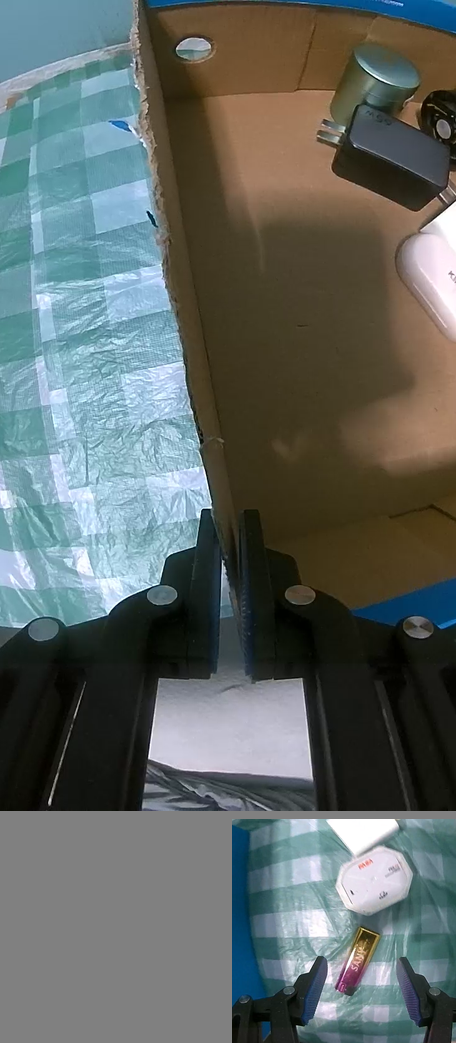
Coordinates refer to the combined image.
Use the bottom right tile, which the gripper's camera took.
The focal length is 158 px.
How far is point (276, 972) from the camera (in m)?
0.182
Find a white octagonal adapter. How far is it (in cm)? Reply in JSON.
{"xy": [374, 882], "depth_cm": 13.4}
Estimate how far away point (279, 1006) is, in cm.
6.0
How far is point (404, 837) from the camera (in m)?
0.143
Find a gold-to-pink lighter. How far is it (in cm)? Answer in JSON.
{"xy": [358, 961], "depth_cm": 15.8}
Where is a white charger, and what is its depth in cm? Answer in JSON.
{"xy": [361, 824], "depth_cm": 12.1}
